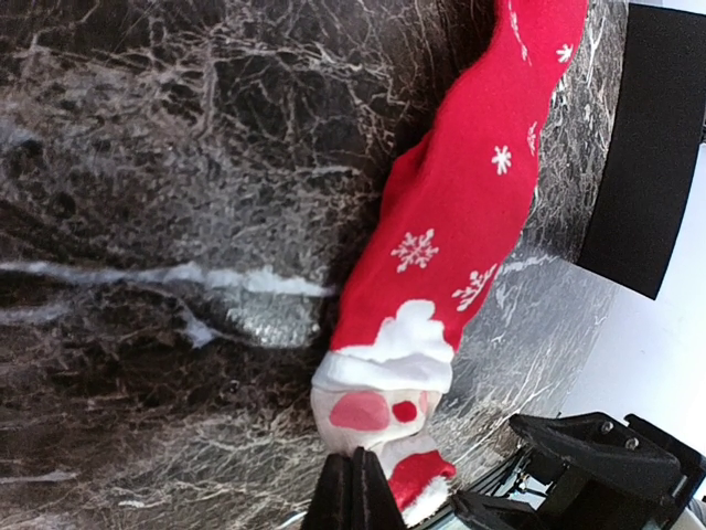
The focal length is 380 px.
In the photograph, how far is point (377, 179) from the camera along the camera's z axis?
99mm

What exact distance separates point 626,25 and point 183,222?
0.35m

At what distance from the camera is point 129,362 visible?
0.237ft

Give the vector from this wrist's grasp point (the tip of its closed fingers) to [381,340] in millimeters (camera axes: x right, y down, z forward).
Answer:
(9, -30, 19)

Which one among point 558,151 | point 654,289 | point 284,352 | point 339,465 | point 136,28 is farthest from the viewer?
point 654,289

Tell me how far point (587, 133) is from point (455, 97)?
0.561 feet

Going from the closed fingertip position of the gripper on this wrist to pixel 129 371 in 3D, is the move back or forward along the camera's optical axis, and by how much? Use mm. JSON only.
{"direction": "back", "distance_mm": 18}

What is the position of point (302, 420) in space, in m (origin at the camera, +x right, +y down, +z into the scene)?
(-0.014, 0.051, 0.118)

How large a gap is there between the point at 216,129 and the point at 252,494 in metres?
0.12

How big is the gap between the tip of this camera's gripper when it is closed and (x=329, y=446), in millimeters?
11

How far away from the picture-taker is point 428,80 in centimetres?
9.7

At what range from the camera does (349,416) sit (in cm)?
9.9

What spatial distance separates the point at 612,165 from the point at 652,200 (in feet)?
0.14

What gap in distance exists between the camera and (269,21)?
64 mm

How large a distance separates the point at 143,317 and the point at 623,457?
171 millimetres

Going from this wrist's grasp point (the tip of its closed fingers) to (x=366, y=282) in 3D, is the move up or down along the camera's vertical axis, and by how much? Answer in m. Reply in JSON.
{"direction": "up", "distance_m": 0.048}

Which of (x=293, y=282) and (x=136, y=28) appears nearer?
(x=136, y=28)

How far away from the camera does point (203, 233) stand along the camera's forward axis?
0.07m

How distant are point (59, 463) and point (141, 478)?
2.5cm

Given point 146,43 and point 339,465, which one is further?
point 339,465

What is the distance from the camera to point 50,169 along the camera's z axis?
0.163 ft

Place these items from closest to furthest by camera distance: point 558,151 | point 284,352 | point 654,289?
1. point 284,352
2. point 558,151
3. point 654,289

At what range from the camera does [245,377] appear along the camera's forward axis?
0.10m

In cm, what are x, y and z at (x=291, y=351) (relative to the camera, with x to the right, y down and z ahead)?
(-1.4, 2.4, 10.3)

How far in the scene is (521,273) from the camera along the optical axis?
193mm

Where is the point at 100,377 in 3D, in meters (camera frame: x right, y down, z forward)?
(-0.053, 0.024, 0.068)
